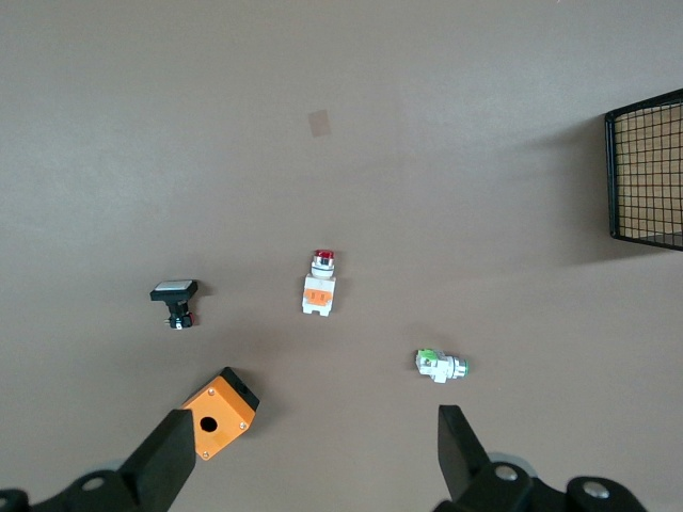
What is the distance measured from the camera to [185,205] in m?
0.52

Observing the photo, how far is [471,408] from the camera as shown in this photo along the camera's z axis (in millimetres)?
567

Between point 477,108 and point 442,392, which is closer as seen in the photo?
point 477,108

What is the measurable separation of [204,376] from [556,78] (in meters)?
0.59

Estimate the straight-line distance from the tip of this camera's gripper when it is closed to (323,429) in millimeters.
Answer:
447

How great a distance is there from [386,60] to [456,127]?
11.5 cm

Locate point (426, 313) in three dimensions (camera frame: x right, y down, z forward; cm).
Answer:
(10.7, 6.9, 54.4)

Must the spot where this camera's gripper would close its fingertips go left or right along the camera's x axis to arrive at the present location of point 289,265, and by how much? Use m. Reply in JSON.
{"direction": "left", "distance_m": 0.061}

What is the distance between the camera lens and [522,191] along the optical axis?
513 millimetres

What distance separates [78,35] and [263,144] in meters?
0.25

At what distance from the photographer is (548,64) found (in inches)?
19.13

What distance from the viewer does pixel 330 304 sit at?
0.52m

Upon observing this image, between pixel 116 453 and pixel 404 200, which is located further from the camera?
pixel 116 453

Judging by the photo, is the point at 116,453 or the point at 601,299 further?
the point at 116,453

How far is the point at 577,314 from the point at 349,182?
1.130 feet

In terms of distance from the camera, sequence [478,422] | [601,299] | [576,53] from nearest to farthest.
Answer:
[576,53] → [601,299] → [478,422]

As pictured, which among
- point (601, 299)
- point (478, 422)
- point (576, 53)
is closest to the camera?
point (576, 53)

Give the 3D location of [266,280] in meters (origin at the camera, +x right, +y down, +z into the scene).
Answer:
(-0.102, 0.025, 0.540)

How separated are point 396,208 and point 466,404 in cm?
28.7

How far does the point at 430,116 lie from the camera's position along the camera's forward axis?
0.50m

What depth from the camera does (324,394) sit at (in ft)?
1.86

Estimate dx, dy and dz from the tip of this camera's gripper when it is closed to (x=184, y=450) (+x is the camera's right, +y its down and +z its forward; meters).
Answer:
(-0.045, 0.003, -0.023)

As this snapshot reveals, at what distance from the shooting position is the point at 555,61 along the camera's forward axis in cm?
48.5

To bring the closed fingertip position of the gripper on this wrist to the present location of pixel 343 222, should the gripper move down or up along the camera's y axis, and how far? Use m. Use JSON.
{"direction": "up", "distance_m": 0.111}

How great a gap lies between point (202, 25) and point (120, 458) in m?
0.59

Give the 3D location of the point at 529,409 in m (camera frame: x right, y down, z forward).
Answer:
(0.254, 0.204, 0.565)

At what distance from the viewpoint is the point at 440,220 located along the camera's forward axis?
52.1 cm
